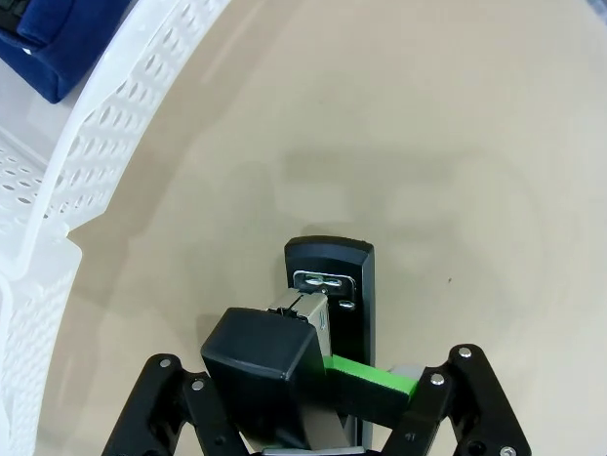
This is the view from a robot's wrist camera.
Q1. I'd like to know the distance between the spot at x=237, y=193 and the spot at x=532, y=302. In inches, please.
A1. Straight-line distance, the spot at x=237, y=193 to the spot at x=532, y=302: 6.9in.

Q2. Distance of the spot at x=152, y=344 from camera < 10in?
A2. Yes.

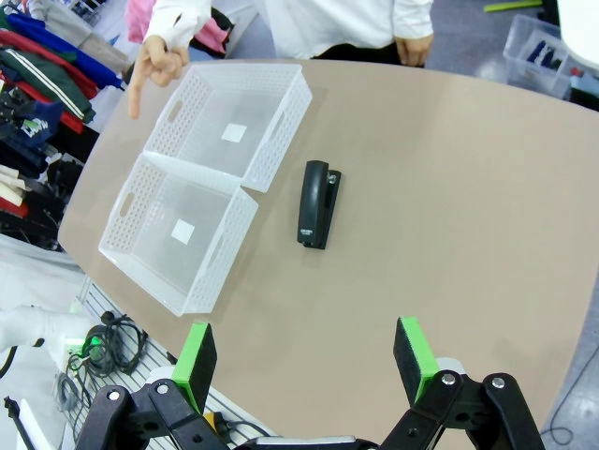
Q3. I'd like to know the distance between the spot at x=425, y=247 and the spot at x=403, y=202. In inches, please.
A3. Straight-line distance, the spot at x=425, y=247 to the spot at x=403, y=202: 2.7in.

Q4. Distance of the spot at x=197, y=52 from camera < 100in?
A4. Yes.

